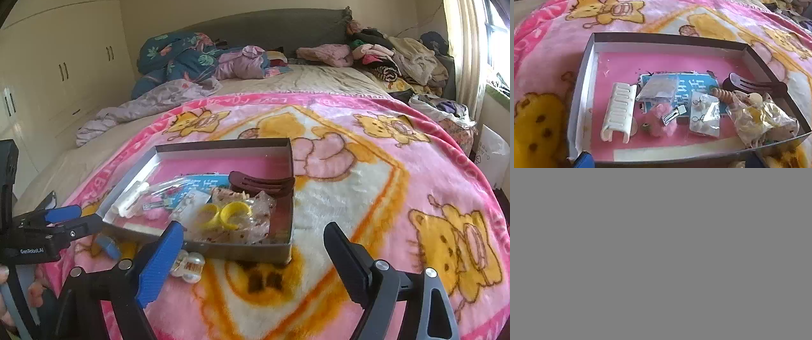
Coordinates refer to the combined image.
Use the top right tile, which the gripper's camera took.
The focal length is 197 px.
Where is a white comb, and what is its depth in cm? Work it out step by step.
Pixel: (619, 113)
Edge pixels: (606, 111), (632, 114)
Size in the image = √((632 - 606)² + (114 - 111)²) = 26 px
Actual size ≈ 2.6 cm
Depth = focal length · actual size / size in the image = 197 · 2.6 / 26 = 19.7 cm
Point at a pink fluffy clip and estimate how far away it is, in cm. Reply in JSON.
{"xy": [657, 117], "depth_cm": 20.7}
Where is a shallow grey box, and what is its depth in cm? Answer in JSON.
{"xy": [669, 43], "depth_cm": 33.8}
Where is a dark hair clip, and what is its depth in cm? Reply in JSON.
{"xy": [755, 85], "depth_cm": 29.9}
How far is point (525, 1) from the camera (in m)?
0.520
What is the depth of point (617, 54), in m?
0.319
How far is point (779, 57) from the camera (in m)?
0.442
